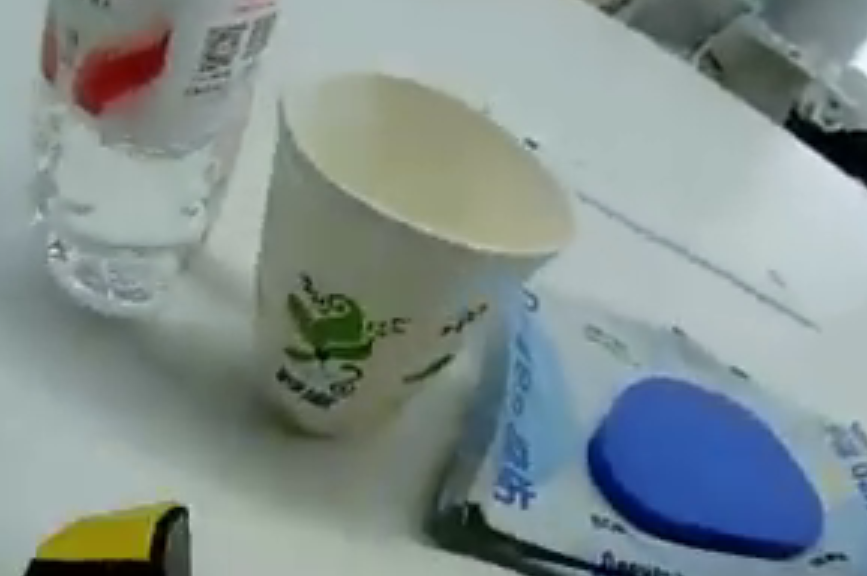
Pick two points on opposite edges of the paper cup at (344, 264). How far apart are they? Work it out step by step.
True span: about 9.1 cm
Opposite edges: (258, 368), (476, 108)
Apparent span = sqrt((476 - 258)^2 + (368 - 108)^2) = 339 px
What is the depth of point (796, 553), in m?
0.211
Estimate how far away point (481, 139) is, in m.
0.171
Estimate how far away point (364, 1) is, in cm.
43.1
